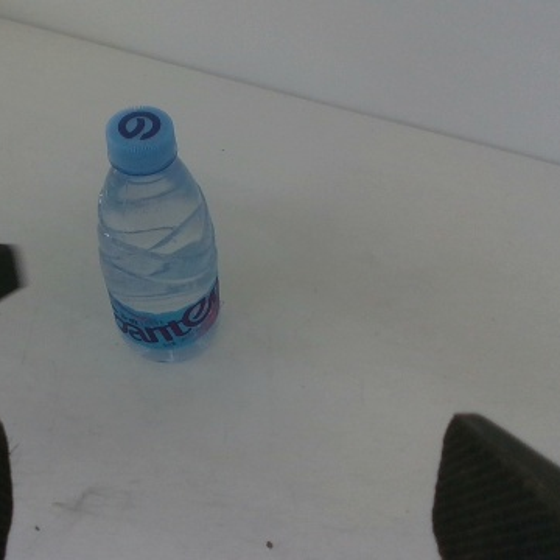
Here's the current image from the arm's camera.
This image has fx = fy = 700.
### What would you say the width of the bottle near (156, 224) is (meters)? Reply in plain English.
Best guess: 0.058 m.

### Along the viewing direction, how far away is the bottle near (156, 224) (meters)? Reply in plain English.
Somewhere near 0.335 m.

